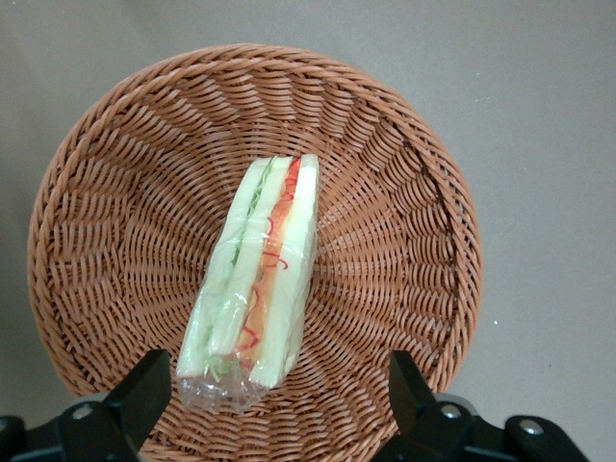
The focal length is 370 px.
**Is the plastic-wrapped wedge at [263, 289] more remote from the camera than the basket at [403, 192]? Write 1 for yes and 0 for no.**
0

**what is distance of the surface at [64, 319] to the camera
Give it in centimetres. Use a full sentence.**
The surface at [64, 319] sits 25.2 centimetres from the camera.

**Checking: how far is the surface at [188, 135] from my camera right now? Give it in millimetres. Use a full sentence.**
Relative to the camera, the surface at [188, 135] sits at a depth of 268 millimetres.

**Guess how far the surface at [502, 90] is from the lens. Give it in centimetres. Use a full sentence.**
Measured from the camera, the surface at [502, 90] is 27.8 centimetres away.

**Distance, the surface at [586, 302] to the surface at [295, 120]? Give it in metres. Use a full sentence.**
The distance of the surface at [586, 302] from the surface at [295, 120] is about 0.275 metres.

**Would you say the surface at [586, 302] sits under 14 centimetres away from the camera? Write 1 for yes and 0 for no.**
0

